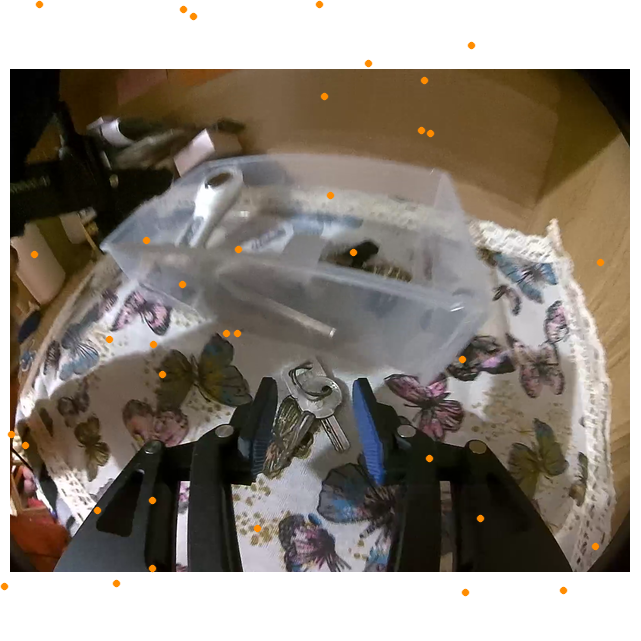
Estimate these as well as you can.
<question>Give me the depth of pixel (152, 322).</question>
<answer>about 17.0 cm</answer>
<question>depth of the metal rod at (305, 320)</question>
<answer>about 12.7 cm</answer>
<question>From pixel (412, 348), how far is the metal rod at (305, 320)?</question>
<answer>about 5.7 cm</answer>
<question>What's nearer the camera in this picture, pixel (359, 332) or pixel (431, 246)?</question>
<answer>pixel (359, 332)</answer>
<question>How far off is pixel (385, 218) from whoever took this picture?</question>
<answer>about 23.7 cm</answer>
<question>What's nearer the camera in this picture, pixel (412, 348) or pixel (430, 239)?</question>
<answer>pixel (412, 348)</answer>
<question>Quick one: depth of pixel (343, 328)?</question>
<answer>about 12.1 cm</answer>
